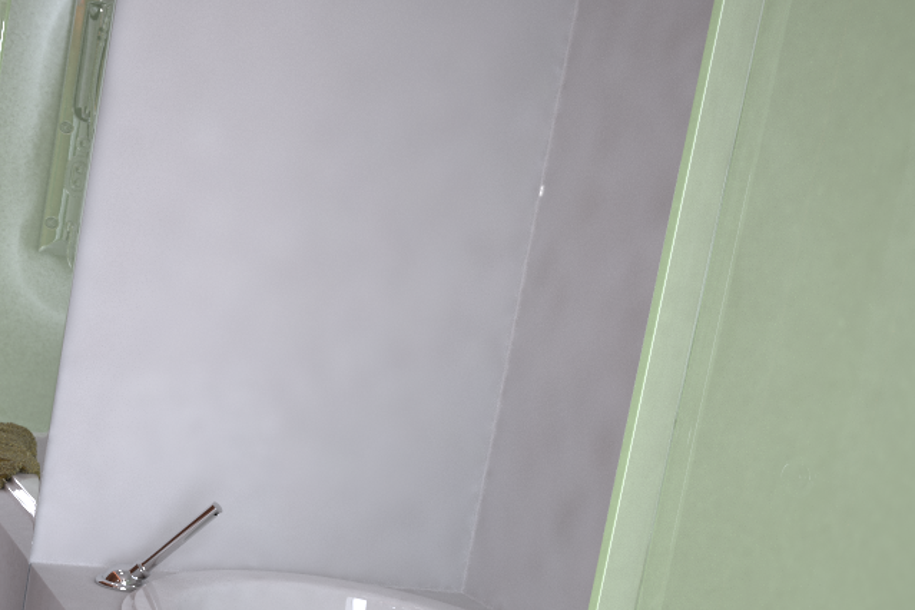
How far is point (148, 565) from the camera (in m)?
2.505
